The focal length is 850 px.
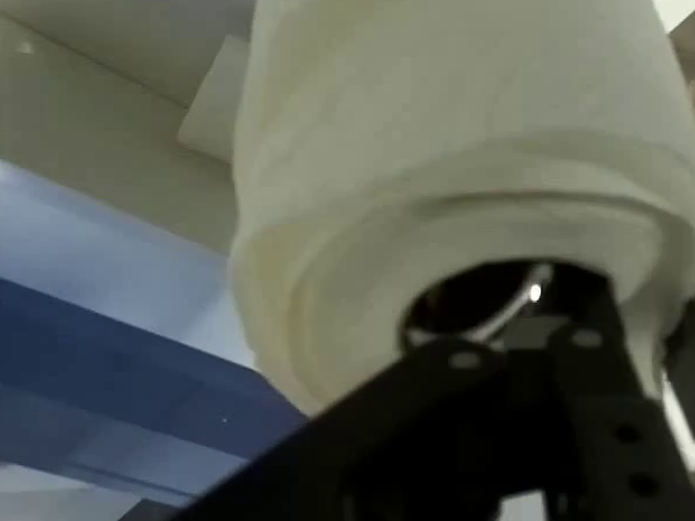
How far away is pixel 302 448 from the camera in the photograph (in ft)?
0.342

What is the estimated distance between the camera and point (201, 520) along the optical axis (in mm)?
94

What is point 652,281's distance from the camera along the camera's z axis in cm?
14.5

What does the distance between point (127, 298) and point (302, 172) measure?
42.3 cm

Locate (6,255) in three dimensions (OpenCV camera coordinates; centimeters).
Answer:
(-19.2, -0.4, 52.1)

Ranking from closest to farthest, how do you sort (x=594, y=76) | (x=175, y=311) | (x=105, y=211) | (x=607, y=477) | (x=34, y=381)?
(x=607, y=477)
(x=594, y=76)
(x=105, y=211)
(x=175, y=311)
(x=34, y=381)

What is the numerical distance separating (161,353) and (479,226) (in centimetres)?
48.7

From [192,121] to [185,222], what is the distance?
6.2 cm

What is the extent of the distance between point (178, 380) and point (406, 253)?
1.659ft

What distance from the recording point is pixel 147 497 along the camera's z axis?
764 mm

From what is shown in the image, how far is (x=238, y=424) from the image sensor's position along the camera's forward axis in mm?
672

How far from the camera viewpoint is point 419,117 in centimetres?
13.7

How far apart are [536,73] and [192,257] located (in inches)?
15.49

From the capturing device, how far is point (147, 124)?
520 millimetres

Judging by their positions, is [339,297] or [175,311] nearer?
[339,297]

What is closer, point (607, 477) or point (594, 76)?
point (607, 477)

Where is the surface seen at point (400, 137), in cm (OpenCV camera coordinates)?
(0.9, -2.0, 13.7)

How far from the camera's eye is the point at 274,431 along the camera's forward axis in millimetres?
679

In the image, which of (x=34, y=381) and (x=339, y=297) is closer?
(x=339, y=297)

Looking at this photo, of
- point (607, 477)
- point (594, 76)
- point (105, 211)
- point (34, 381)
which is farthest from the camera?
point (34, 381)

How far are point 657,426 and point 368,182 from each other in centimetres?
6.0

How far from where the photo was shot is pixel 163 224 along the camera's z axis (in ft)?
1.623

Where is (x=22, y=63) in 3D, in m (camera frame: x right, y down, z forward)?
(-0.177, -0.110, 0.497)
